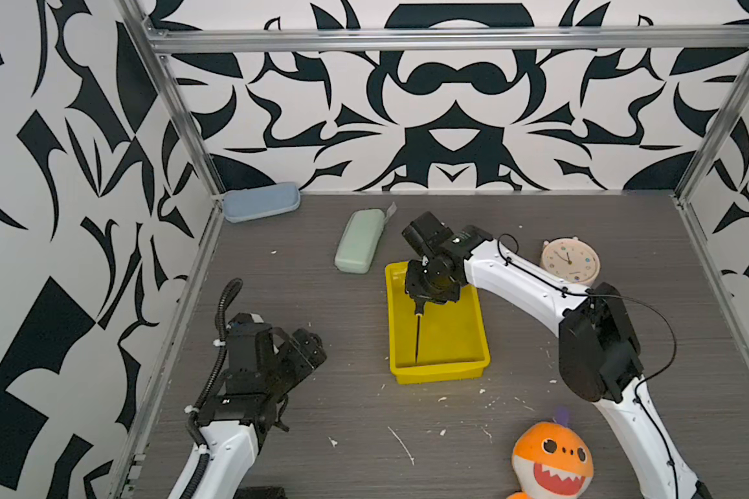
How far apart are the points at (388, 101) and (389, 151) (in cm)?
13.6
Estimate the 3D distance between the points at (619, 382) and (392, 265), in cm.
51.6
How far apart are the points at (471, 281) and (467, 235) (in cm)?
7.1
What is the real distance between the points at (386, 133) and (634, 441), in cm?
81.6
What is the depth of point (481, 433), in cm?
86.4
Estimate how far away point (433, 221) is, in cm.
80.7
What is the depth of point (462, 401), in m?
0.902
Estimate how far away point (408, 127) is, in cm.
114.1
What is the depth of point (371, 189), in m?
1.274
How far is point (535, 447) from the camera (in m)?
0.768
